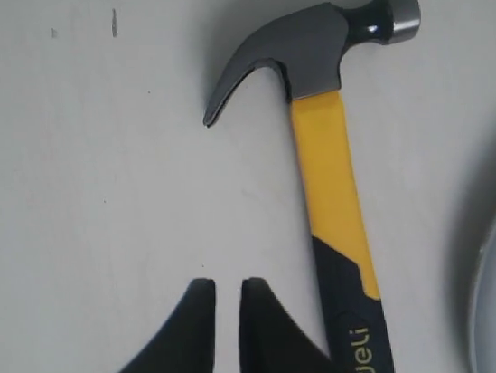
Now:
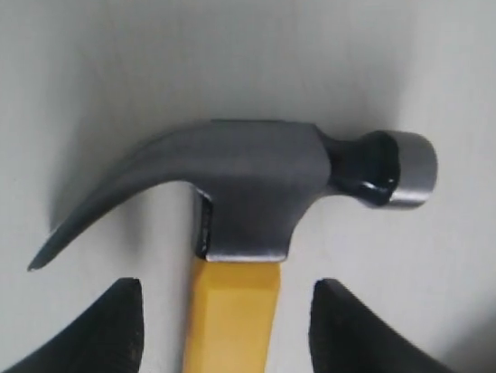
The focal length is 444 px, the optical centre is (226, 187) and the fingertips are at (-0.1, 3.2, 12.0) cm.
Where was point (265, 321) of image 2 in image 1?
[340, 126]
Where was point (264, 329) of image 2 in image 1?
[341, 132]
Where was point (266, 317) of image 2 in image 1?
[340, 123]
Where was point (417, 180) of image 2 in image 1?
[408, 14]
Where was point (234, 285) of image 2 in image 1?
[313, 109]
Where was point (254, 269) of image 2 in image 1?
[322, 97]
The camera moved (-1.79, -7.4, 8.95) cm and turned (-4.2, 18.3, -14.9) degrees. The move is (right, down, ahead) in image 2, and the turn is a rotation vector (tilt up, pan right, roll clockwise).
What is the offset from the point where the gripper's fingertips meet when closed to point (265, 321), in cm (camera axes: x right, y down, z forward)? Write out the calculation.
Same point in image 1: (340, 126)
Lens distortion: small
With the camera's turn undone = (340, 126) rotated by (4.2, -18.3, 14.9) degrees = (213, 108)
Disparity in y = 108 - 321 = -213 px
Pixels from centre = 108 - 187 = -79 px
Depth = (focal length * move down - pixels from centre * move ahead) / disparity = (444 * (-7.4) - (-79) * 8.95) / (-213) = (-3285.6 - (-707.05)) / (-213) = -2578.55 / (-213) = 12.1 cm
Right of the camera = (x - centre x) * depth / focal length = (265 - 226) * 12.1 / 444 = 1.1 cm
Down from the camera = (y - centre y) * depth / focal length = (321 - 187) * 12.1 / 444 = 3.7 cm
Offset = (right, down, depth) - fingertips = (1.1, 3.7, 12.1) - (-0.1, 3.2, 12.0) = (1.2, 0.5, 0.1) cm
Would the fingertips close on that exact spot? yes
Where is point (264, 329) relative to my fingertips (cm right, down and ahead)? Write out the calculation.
Same point in image 1: (341, 132)
Lens distortion: small
With the camera's turn undone = (341, 132) rotated by (4.2, -18.3, 14.9) degrees = (213, 114)
Disparity in y = 114 - 329 = -215 px
Pixels from centre = 114 - 187 = -73 px
Depth = (focal length * move down - pixels from centre * move ahead) / disparity = (444 * (-7.4) - (-73) * 8.95) / (-215) = (-3285.6 - (-653.35)) / (-215) = -2632.25 / (-215) = 12.2 cm
Right of the camera = (x - centre x) * depth / focal length = (264 - 226) * 12.2 / 444 = 1.0 cm
Down from the camera = (y - centre y) * depth / focal length = (329 - 187) * 12.2 / 444 = 3.9 cm
Offset = (right, down, depth) - fingertips = (1.0, 3.9, 12.2) - (-0.1, 3.2, 12.0) = (1.1, 0.7, 0.2) cm
Would the fingertips close on that exact spot? yes
